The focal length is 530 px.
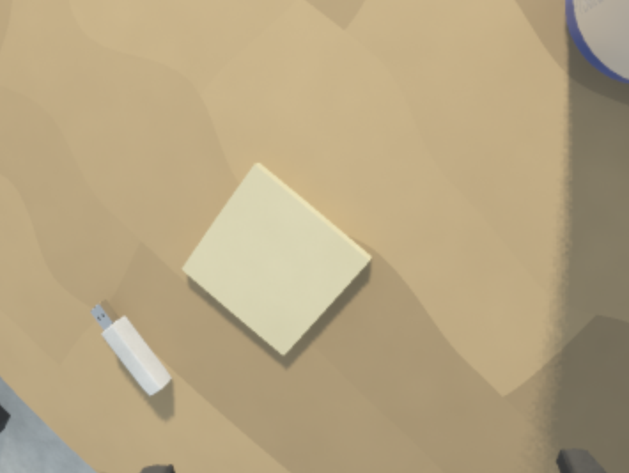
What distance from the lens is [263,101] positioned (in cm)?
20.3

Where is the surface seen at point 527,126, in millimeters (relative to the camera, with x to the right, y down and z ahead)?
(76, -41, 180)

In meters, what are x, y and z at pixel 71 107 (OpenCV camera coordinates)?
(-0.112, -0.062, 0.225)

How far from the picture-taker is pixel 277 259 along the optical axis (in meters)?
0.213

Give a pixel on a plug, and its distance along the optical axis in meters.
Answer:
[132,348], 0.237 meters

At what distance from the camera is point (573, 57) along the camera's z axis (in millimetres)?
169

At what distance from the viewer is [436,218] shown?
19.7cm

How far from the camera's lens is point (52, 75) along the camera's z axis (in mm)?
224

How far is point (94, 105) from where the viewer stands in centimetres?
22.2

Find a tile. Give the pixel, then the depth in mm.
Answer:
(273,259), 213 mm

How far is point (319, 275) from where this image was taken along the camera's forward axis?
210 millimetres

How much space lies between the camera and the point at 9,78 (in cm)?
23.0
